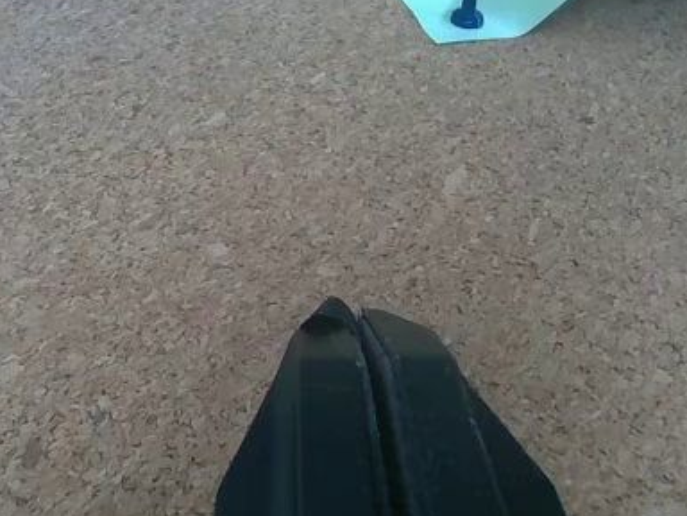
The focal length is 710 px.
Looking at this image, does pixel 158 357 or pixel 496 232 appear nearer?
pixel 158 357

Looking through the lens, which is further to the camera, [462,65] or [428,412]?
[462,65]

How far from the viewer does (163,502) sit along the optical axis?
3.55 inches

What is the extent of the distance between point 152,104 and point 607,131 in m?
0.09

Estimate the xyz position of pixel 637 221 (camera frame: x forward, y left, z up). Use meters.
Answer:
(0.130, -0.053, 0.007)

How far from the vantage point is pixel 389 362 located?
0.08 metres

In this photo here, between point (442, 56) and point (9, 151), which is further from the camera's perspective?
point (442, 56)

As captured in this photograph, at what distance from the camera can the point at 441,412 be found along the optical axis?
0.250 ft

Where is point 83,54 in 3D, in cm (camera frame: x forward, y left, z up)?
(15.6, 5.9, 4.6)

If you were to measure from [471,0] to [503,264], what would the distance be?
0.255ft

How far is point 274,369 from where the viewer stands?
10.5cm

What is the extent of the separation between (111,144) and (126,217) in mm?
21

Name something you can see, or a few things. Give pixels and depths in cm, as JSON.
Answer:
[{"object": "blue pushpin", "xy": [467, 0], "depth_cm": 16.9}]

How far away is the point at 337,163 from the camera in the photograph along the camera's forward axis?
136 millimetres

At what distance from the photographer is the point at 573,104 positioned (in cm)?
15.3

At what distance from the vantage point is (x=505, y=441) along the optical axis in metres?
0.08

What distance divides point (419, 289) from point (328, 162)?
0.03m

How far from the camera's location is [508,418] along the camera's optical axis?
0.334ft
